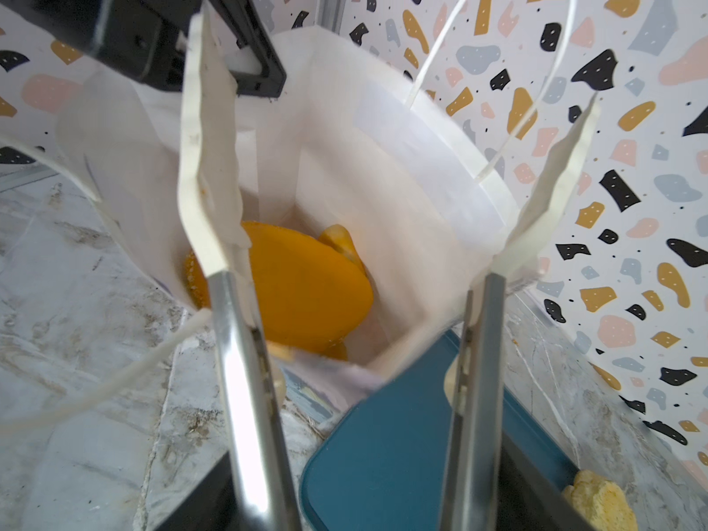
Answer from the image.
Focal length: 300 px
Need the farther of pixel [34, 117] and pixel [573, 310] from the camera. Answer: pixel [573, 310]
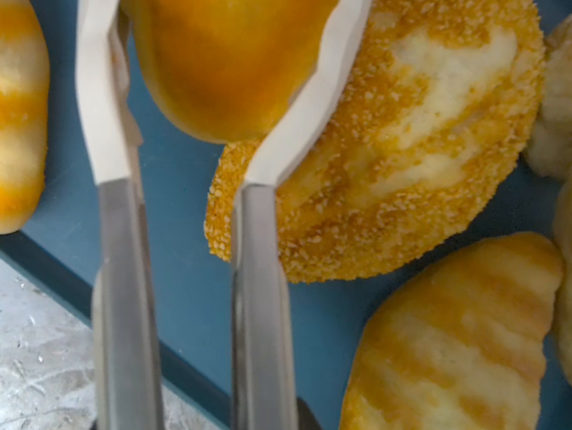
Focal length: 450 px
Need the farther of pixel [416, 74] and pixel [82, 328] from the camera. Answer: pixel [82, 328]
